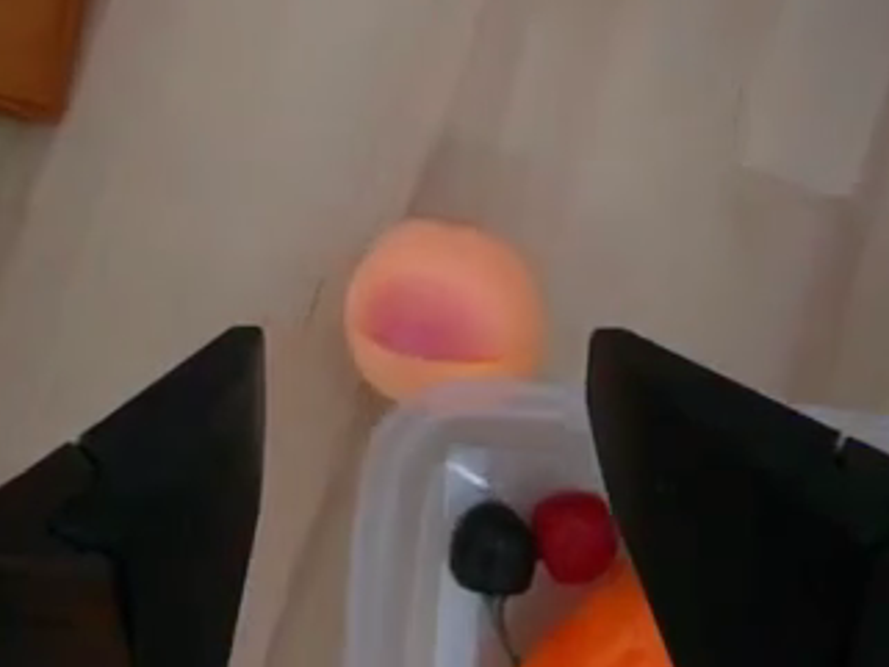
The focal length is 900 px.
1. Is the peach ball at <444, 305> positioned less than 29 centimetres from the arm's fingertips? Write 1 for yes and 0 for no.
1
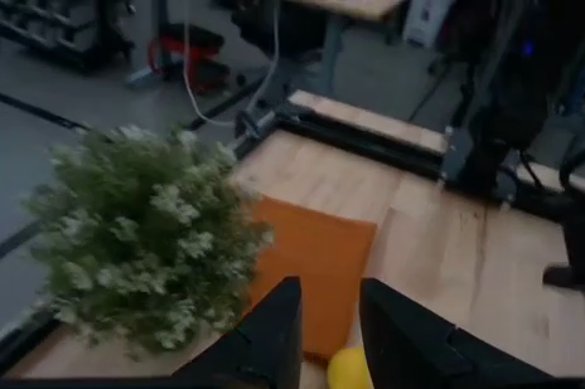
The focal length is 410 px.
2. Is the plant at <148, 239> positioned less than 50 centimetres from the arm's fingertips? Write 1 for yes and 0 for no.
1
